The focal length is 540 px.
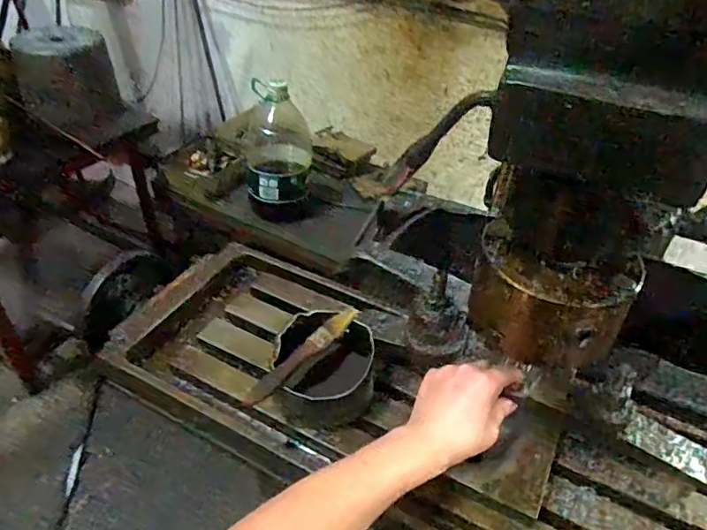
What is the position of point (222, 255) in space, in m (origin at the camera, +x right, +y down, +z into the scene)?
(-0.179, -0.013, 0.743)

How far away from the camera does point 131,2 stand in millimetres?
2036

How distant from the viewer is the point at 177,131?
2.32 m

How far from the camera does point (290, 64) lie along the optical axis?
208.2cm

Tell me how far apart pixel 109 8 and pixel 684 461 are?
7.466ft

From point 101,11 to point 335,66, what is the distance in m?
0.92

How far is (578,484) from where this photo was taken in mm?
501

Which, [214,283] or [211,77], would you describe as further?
[211,77]

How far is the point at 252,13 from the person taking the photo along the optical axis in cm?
200.4

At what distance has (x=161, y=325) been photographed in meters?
0.64

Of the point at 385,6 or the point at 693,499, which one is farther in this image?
the point at 385,6

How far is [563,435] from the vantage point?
0.53 m

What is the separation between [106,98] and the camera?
1.65m

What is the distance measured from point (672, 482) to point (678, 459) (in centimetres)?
3.5

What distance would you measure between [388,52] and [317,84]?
0.43m

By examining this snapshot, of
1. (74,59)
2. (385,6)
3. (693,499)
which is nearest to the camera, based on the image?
(693,499)

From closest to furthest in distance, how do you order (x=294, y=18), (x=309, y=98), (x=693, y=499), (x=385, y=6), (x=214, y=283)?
1. (x=693, y=499)
2. (x=214, y=283)
3. (x=385, y=6)
4. (x=294, y=18)
5. (x=309, y=98)

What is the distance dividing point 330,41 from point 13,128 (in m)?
1.02

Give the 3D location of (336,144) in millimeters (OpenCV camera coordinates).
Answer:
(-59, -412, 1858)

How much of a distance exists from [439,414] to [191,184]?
1.35m

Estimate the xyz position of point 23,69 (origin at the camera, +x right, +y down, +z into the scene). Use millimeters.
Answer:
(-821, -487, 1353)

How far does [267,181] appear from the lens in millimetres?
1504

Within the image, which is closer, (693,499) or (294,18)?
(693,499)
